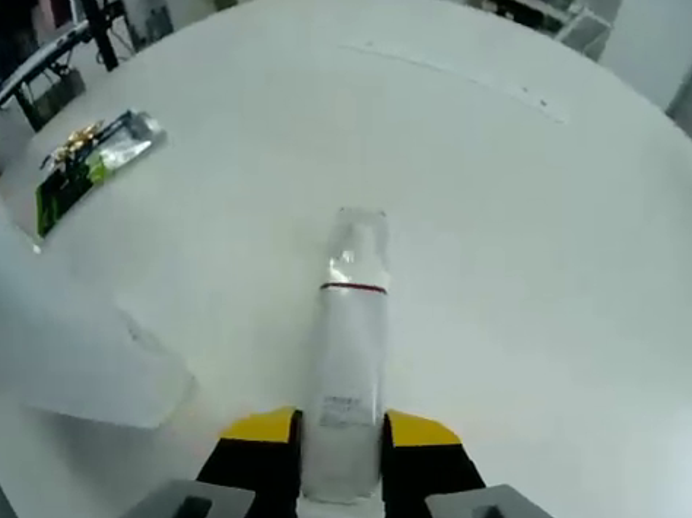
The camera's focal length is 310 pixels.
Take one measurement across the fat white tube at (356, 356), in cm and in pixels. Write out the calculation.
True span ≈ 2.5 cm
Endpoints: (314, 353), (384, 358)
Span in the image = sqrt((384 - 314)^2 + (358 - 353)^2) = 70 px
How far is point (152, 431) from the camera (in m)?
0.113
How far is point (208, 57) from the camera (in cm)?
31.7
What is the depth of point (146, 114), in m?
0.244
